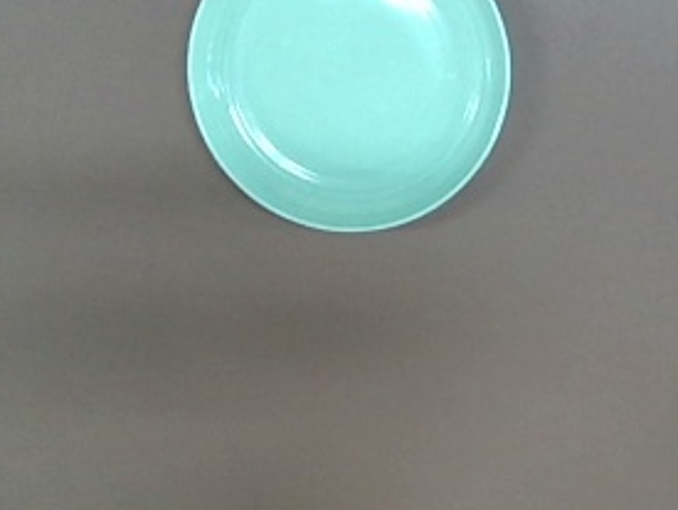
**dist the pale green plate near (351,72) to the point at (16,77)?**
21.7 centimetres

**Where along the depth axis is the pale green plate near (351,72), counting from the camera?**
60.2 centimetres

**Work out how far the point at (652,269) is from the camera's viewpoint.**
61.2 centimetres

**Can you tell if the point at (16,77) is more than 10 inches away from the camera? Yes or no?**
Yes

